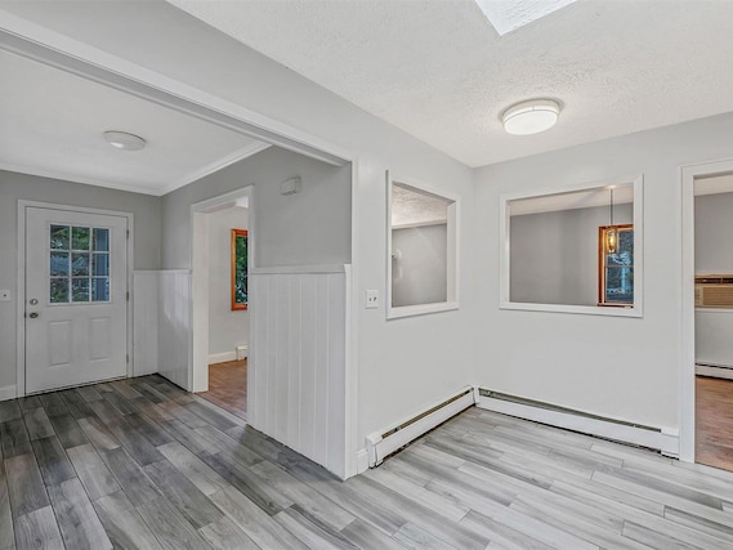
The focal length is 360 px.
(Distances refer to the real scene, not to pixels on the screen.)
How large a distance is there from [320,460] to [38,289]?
145 inches

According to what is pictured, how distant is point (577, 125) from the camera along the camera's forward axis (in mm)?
2489

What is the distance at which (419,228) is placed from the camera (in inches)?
229

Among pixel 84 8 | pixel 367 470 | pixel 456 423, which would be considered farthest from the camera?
pixel 456 423

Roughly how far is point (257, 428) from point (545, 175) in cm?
318

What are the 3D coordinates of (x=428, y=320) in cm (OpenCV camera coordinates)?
(51, 37, 289)

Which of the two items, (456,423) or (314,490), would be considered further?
(456,423)

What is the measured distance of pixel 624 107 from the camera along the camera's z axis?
222 cm

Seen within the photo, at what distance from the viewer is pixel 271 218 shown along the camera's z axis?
2.92m

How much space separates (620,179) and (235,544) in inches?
132

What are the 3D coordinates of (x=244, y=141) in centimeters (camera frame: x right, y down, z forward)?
(-100, -110, 300)

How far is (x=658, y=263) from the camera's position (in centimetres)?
249

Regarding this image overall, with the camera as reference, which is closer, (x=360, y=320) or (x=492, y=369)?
(x=360, y=320)

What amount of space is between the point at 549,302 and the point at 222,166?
5218mm

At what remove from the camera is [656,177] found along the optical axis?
2.50 m

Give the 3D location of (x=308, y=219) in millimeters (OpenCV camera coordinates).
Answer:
(-410, -395, 2585)

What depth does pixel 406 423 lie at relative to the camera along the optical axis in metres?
2.63

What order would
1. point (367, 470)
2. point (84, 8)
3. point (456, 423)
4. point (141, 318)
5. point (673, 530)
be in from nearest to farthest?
point (84, 8) → point (673, 530) → point (367, 470) → point (456, 423) → point (141, 318)

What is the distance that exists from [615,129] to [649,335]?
151cm

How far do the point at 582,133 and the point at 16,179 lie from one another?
5334 mm

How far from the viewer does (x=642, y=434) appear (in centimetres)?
252

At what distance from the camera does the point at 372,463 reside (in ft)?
7.66
